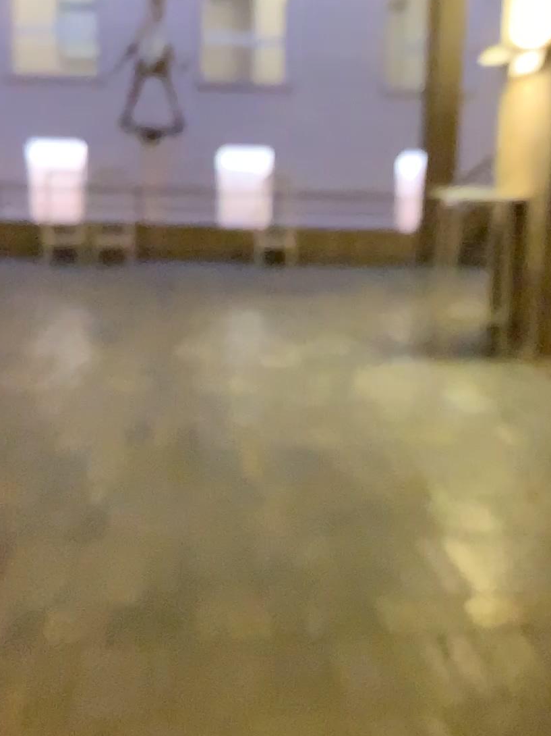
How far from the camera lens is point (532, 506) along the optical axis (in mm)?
4519

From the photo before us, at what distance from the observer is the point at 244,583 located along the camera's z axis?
363 cm

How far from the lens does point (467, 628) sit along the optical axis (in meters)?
3.27

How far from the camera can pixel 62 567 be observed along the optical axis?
3.74 m

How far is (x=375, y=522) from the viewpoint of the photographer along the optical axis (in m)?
4.29

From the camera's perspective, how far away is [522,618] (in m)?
3.35

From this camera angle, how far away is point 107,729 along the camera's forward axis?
104 inches
